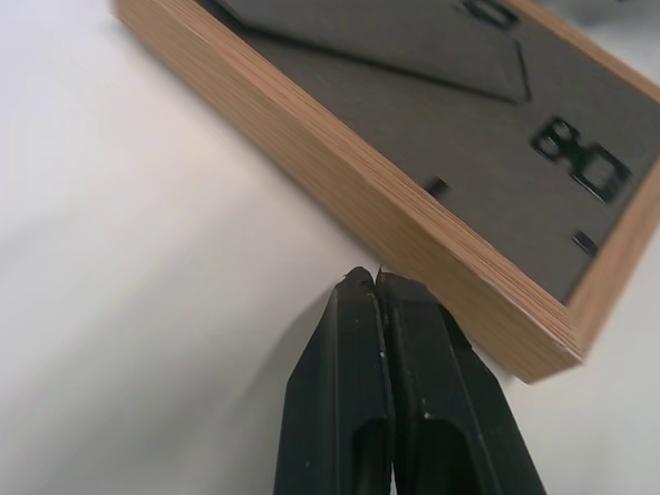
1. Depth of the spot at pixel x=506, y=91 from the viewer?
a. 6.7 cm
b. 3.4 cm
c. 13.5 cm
c
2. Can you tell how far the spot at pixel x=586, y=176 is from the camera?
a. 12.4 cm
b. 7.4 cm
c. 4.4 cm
a
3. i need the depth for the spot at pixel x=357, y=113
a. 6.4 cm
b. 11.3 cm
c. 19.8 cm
b
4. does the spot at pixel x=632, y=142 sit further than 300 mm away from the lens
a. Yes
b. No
b
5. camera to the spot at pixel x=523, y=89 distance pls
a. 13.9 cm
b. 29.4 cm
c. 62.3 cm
a
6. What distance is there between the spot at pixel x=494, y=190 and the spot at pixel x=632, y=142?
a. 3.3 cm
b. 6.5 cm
b
